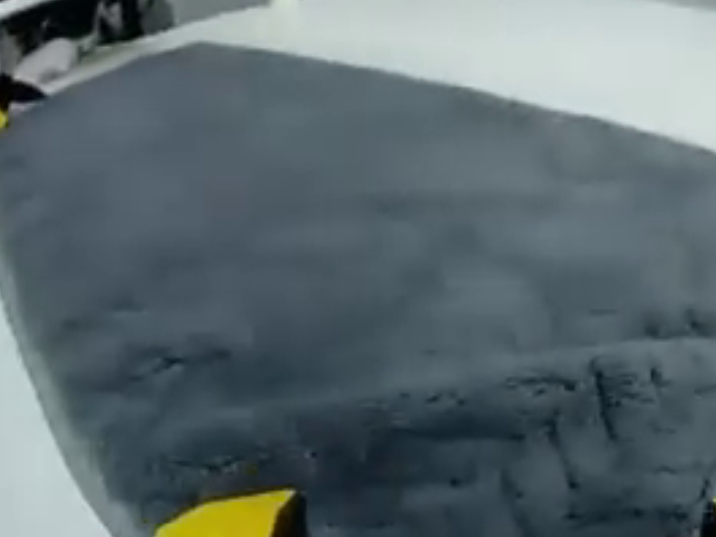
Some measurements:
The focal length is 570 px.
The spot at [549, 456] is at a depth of 13 centimetres.
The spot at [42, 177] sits 32 centimetres from the camera.
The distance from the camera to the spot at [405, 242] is 22 centimetres.
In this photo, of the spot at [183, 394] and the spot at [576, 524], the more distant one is the spot at [183, 394].
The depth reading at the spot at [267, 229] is 24 centimetres.
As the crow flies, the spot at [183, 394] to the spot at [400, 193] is 14 centimetres.
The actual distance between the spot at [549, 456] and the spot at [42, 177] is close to 33 centimetres.
